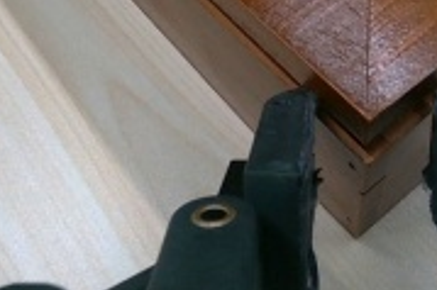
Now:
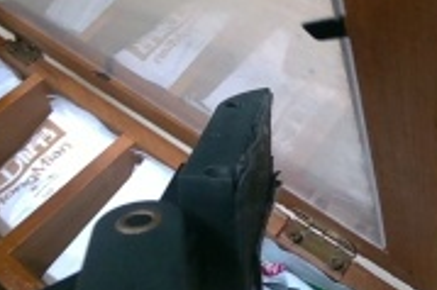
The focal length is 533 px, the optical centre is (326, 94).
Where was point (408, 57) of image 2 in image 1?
moved
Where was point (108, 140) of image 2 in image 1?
out of view
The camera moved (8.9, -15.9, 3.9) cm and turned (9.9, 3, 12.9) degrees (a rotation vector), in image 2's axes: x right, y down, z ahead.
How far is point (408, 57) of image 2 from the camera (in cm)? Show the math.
Match in image 1: it moved, so can't triangulate
Depth by eye ~ 7.1 cm
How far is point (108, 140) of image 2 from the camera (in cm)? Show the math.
Match in image 1: out of view, so can't triangulate
Depth by eye ~ 21.8 cm
